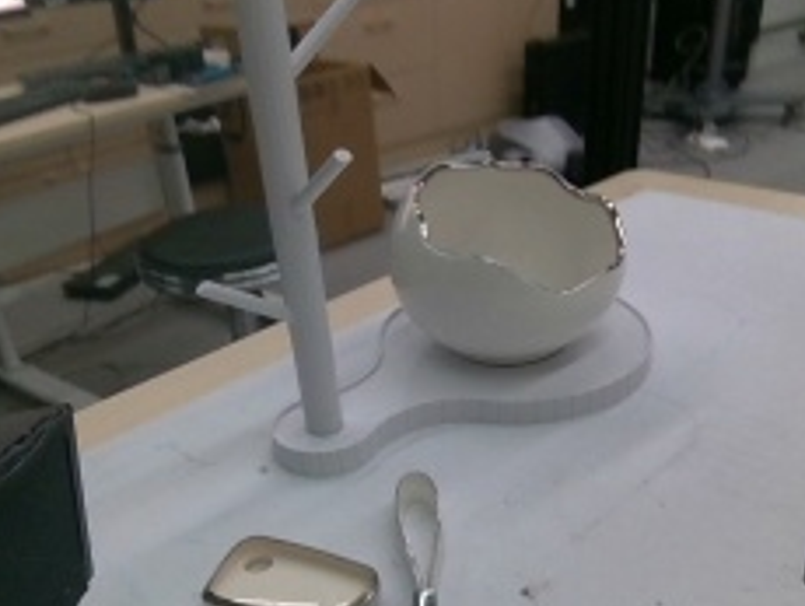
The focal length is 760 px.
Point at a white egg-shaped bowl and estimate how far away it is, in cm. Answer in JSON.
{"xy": [509, 239], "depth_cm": 48.3}
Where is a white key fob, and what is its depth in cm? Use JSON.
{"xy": [285, 590], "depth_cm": 30.6}
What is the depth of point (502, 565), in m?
0.33
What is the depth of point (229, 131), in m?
2.21
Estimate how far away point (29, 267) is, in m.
1.96
